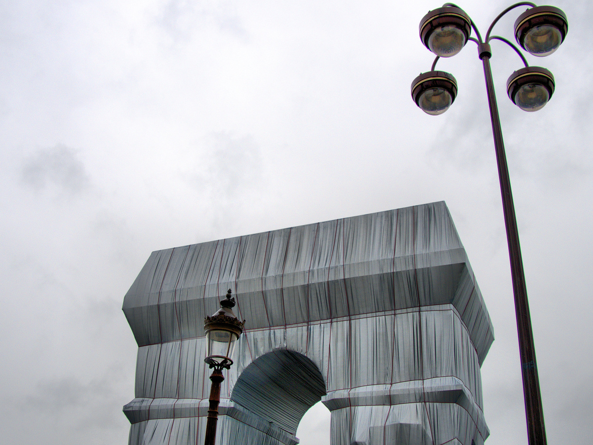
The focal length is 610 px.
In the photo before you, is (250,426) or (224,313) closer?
(224,313)

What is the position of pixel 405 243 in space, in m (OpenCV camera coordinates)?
(2.86, 0.56, 16.07)

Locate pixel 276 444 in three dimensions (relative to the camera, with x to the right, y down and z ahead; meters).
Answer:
(-0.62, 6.89, 19.02)

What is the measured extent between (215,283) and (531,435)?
44.8ft

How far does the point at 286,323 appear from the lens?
16918 mm

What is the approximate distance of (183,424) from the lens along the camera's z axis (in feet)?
54.7

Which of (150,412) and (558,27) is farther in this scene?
(150,412)

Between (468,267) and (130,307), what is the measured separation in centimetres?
1015

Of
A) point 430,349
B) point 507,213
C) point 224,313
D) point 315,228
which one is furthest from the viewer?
point 315,228

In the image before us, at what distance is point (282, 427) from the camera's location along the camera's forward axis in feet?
64.3

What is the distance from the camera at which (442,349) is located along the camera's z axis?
1492 cm

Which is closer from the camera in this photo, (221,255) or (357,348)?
(357,348)

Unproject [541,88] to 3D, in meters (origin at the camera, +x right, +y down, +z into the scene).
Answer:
(2.69, -1.47, 6.73)

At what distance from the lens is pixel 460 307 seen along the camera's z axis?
622 inches

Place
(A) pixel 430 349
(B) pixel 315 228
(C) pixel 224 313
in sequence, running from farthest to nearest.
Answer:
(B) pixel 315 228
(A) pixel 430 349
(C) pixel 224 313

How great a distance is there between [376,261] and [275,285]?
2935mm

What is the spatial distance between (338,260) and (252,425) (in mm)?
5362

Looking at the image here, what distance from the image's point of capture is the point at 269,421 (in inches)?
734

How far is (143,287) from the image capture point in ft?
62.5

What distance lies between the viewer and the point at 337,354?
15.9 meters

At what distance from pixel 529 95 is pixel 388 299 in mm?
9612

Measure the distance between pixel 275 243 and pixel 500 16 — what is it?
11456 mm

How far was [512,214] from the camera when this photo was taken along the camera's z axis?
230 inches
